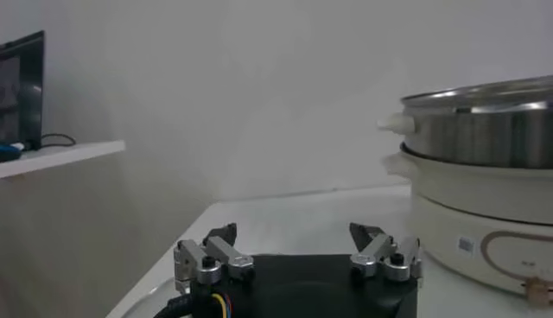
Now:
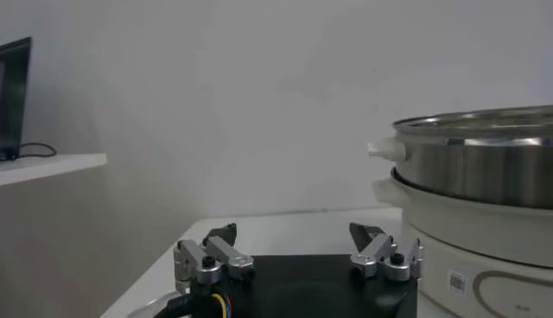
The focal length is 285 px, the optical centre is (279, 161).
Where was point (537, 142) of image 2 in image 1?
[542, 105]
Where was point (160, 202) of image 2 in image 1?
[175, 188]
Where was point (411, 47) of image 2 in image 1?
[417, 24]
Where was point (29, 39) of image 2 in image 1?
[42, 32]
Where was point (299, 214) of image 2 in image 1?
[310, 194]
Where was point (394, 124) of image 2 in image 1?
[402, 100]
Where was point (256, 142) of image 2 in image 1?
[265, 125]
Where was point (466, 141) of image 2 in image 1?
[473, 109]
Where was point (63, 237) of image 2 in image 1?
[84, 224]
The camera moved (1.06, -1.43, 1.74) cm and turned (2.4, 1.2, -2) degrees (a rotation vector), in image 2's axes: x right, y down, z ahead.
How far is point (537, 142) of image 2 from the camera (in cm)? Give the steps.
In image 1: (542, 105)
Lens distortion: small
Without the rotation = (542, 105) rotated by (-2.4, -1.2, 2) degrees = (531, 127)
Disparity in y = 127 - 142 = -15 px
Pixels from centre = 127 - 161 = -34 px
Depth = (focal length * move down - pixels from centre * move ahead) / disparity = (285 * (-1.43) - (-34) * 1.74) / (-15) = (-407.55 - (-59.16)) / (-15) = -348.39 / (-15) = 23.2 cm
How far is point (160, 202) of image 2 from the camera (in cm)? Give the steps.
In image 1: (175, 188)
Lens distortion: small
Without the rotation = (175, 188) rotated by (-2.4, -1.2, 2) degrees = (167, 197)
Disparity in x = 167 - 160 = 7 px, too small to triangulate
Depth ≈ 74.7 cm
